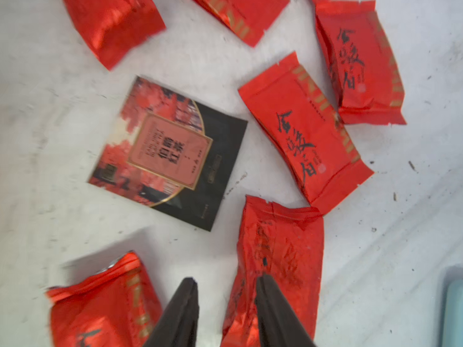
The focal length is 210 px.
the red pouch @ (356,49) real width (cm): 5.2
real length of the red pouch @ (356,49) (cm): 10.3
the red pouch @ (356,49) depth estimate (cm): 16.3
